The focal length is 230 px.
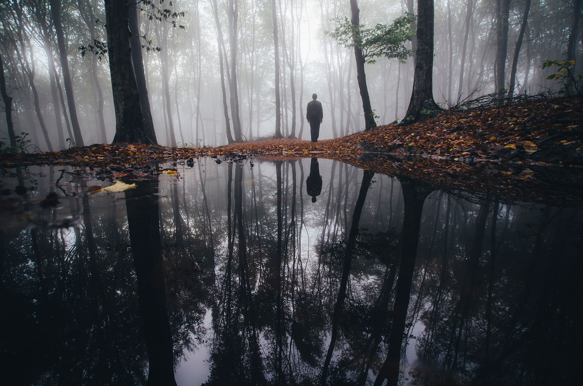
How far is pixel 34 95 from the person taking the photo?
18.4 meters

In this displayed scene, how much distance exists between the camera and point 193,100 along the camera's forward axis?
133ft

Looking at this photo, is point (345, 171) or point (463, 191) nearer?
point (463, 191)

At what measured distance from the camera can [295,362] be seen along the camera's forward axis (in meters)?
0.68

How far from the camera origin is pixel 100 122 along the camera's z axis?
23.0 meters

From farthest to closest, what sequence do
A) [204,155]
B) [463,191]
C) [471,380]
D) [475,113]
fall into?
[204,155] → [475,113] → [463,191] → [471,380]

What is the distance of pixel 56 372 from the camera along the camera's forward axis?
0.58m

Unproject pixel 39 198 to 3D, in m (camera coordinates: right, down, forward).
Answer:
(-1.90, 0.04, 1.76)

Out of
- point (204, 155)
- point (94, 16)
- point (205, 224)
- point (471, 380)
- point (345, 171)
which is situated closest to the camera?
point (471, 380)

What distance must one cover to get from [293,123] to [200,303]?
691 inches

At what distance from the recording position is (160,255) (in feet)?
3.93

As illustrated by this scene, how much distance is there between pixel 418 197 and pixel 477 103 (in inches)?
235

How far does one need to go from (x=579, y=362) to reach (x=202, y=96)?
47332 mm

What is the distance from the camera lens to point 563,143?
3104mm

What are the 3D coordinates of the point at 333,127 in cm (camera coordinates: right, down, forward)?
(424, -662, 2369)

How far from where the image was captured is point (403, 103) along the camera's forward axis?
4022cm

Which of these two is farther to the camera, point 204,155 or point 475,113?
point 204,155

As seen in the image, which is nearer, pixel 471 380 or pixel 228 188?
pixel 471 380

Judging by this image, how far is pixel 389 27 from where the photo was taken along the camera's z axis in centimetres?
846

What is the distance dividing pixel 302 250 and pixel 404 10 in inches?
1082

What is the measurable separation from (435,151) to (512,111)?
1.49 meters

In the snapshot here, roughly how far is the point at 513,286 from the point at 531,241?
61cm

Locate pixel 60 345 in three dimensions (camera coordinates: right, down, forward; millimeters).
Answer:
(-650, 429, 656)
